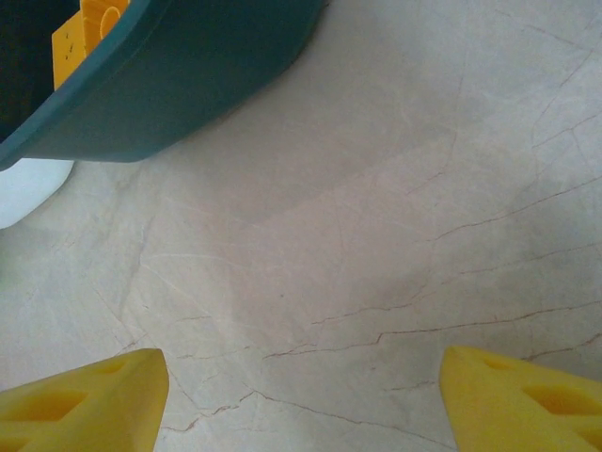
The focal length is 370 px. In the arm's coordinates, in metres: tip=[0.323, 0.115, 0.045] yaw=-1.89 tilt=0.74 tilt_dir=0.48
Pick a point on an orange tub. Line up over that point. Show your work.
Orange tub: pixel (68, 49)
Spot straight below the gripper: (359, 335)
Gap right in the picture ≈ -0.115 m
Gap up in the picture ≈ 0.116 m
Picture right, in the arm's axes = (cos(yaw), sin(yaw)) = (cos(-1.89), sin(-1.89)) = (-0.314, -0.949)
Picture up, in the arm's axes = (-sin(yaw), cos(yaw)) = (0.949, -0.314)
Move = gap right · picture right + gap up · picture up = -0.115 · (-0.314, -0.949) + 0.116 · (0.949, -0.314) = (0.146, 0.073) m
New position = tip + move = (0.323, 0.115) + (0.146, 0.073) = (0.469, 0.188) m
Distance to move = √(0.146² + 0.073²) = 0.163 m
Already lined up (within 0.02 m)? 0.163 ≥ 0.02, so no
